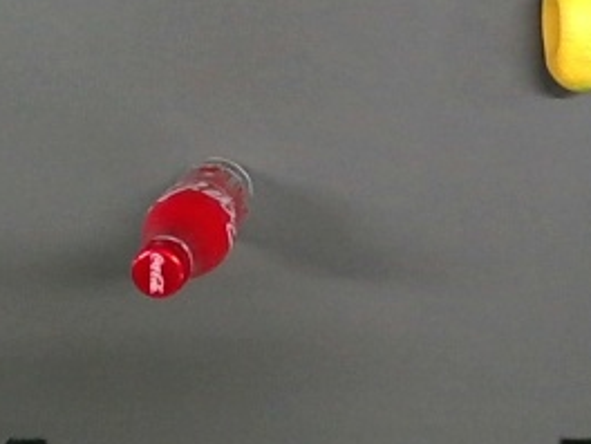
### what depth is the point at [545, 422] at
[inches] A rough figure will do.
Approximately 25 inches

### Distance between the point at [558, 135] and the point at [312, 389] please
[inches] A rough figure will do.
Approximately 10 inches

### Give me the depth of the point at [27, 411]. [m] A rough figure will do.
Approximately 0.67 metres

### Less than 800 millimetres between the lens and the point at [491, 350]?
Yep

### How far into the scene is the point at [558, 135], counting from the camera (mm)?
Approximately 595 millimetres

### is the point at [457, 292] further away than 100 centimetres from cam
Nope

